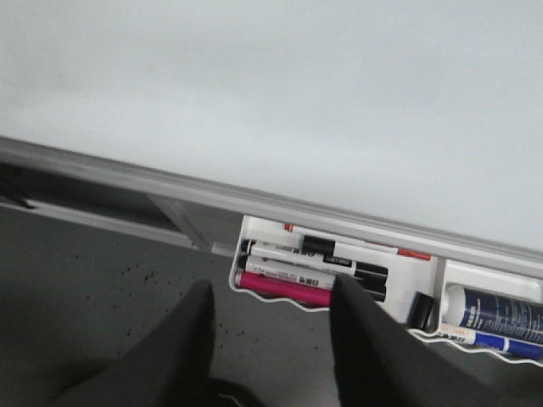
Question: Euclidean distance, fingertips → the marker at pixel [333, 264]? A rough figure will do. Don't use digits.
Answer: Thirty centimetres

